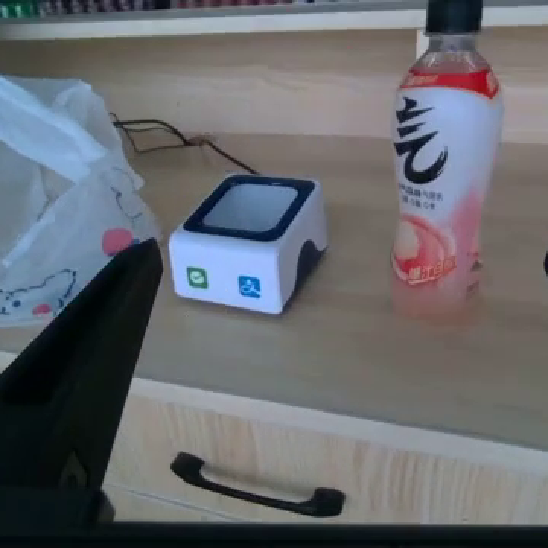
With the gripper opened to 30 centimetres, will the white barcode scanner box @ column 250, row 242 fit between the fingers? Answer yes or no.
Yes.
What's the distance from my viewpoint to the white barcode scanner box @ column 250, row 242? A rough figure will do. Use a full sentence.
From where the picture was taken, the white barcode scanner box @ column 250, row 242 is about 36 centimetres away.
